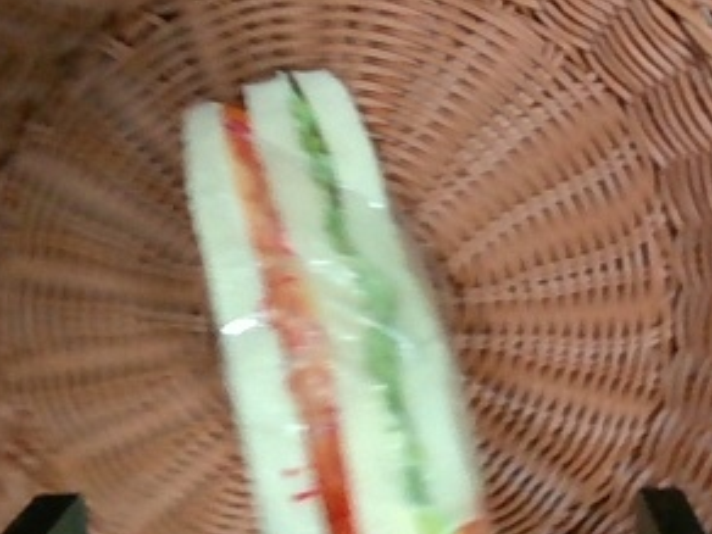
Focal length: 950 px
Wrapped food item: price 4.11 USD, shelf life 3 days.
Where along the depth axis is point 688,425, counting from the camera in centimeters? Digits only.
28.7
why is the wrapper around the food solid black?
It isn't black, the wrapper is clear plastic.
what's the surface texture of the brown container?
Woven, wicker-like strands
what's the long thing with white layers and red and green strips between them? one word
Sandwich
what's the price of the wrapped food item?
4.11 USD
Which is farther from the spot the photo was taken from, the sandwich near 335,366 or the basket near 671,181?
basket
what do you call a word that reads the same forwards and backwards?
It's called a palindrome.
